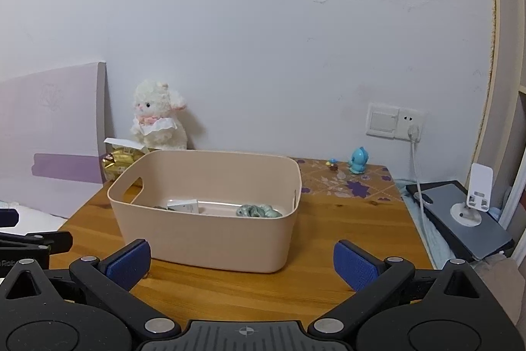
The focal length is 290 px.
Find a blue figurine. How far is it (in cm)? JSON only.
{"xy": [359, 158], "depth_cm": 69.5}
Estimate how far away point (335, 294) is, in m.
0.381
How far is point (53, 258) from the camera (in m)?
0.418
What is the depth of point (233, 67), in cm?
72.4
